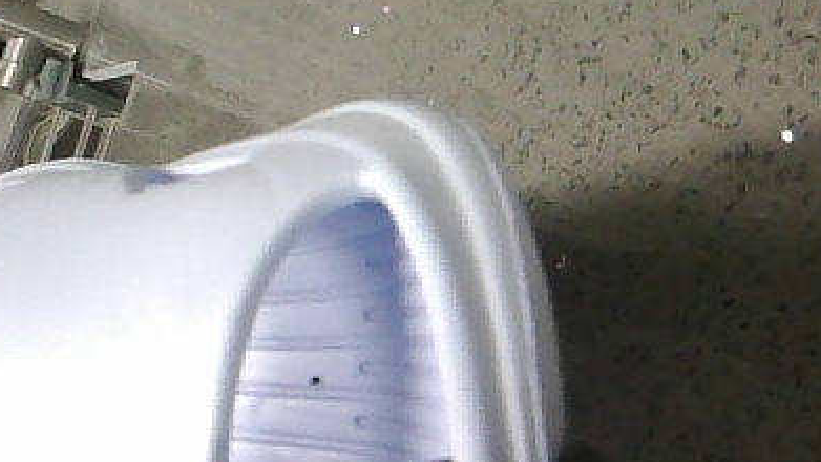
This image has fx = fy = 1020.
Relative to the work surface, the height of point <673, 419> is 0.0cm.
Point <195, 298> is 12.9cm above the work surface.
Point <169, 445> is 12.7cm above the work surface.
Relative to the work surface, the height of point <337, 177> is 12.1cm.
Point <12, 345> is 14.1cm above the work surface.
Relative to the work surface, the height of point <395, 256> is 10.0cm.
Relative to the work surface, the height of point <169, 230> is 13.2cm.
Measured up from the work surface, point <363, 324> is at 9.8cm.
